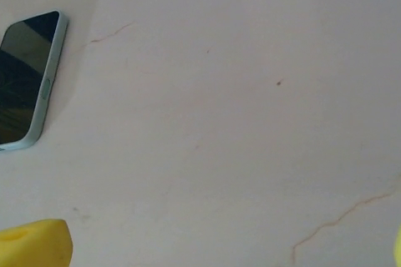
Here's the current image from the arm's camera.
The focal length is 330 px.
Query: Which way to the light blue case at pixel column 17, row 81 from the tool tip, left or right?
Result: Left.
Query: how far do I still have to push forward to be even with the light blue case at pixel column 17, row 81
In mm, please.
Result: Approx. 217 mm.
